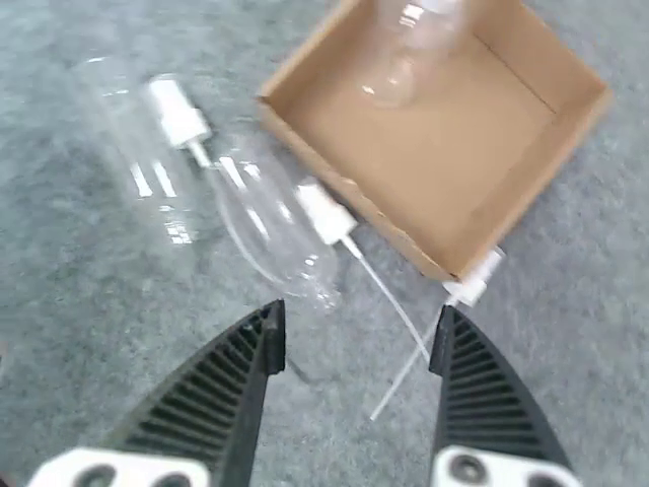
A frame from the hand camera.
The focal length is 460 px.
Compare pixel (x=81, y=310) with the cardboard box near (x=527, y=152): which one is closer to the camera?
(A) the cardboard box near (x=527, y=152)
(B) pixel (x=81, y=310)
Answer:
B
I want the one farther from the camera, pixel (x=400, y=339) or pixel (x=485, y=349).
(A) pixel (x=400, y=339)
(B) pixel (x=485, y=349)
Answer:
A
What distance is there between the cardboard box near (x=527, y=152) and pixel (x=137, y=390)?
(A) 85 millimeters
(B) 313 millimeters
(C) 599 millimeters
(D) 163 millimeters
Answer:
B
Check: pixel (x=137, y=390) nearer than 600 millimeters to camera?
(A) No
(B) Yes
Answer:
B
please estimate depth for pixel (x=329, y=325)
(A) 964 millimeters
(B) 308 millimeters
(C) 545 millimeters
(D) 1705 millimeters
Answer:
B
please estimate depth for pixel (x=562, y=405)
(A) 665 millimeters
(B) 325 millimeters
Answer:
B
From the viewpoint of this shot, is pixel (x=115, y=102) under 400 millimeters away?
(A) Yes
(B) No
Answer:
A
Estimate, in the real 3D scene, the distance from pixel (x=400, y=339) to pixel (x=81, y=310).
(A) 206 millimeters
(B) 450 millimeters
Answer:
A
